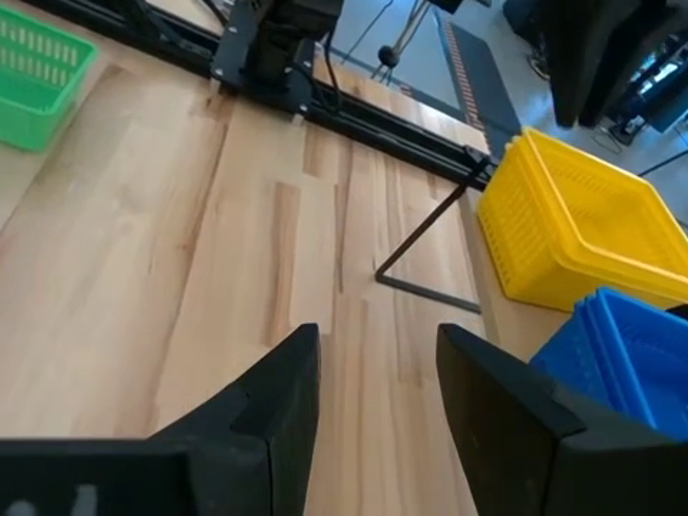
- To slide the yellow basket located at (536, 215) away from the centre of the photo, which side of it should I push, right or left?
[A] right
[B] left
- B
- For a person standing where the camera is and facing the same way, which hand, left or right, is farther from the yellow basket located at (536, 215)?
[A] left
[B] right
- A
